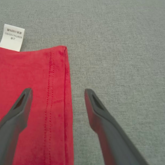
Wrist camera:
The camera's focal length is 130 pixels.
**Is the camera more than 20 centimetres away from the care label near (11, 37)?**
No

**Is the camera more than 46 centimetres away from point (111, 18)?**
No

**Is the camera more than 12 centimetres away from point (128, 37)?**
Yes

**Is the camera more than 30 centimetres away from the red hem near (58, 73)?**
No

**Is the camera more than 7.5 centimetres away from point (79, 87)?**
Yes

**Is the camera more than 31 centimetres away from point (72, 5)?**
No

